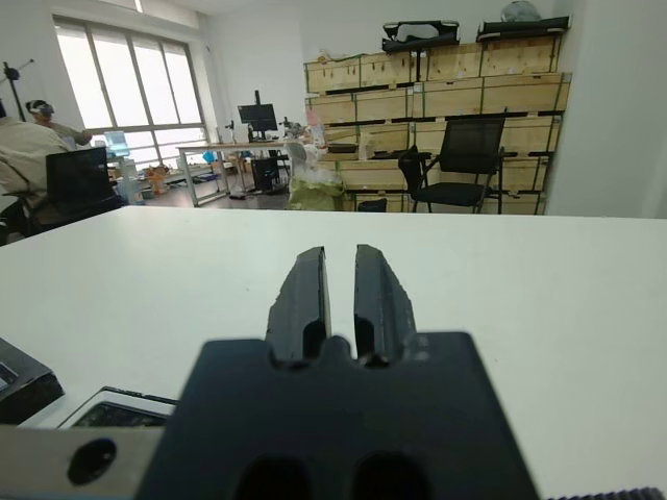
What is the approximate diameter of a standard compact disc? A standard compact disc is approximately 12 centimetres in diameter.
Of the person near (26, 150) and the spot at pixel (139, 353), which has the smaller depth? Reply in plain English. Out of the person near (26, 150) and the spot at pixel (139, 353), closest to the camera is the spot at pixel (139, 353).
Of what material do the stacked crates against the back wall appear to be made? Wood
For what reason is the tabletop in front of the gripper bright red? The tabletop is not red; it is white.
depth of the black office chair near (460, 157)
Reply in plain English. The camera sees the black office chair near (460, 157) at a depth of 2.4 m.
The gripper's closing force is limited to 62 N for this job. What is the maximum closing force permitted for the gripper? 62 N
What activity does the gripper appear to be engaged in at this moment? The gripper appears to be waiting over a table without holding anything.
